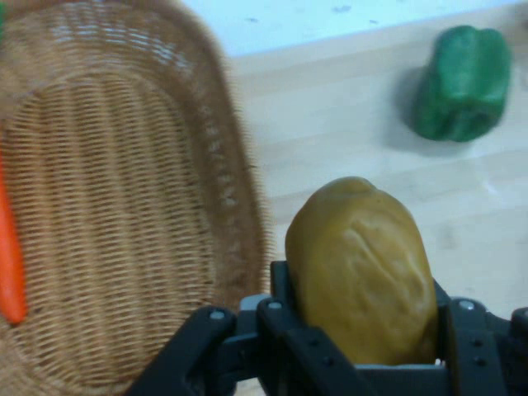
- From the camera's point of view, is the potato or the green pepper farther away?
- The green pepper
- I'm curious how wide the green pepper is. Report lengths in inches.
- 2.6 in
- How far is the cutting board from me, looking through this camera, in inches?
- 16.9 in
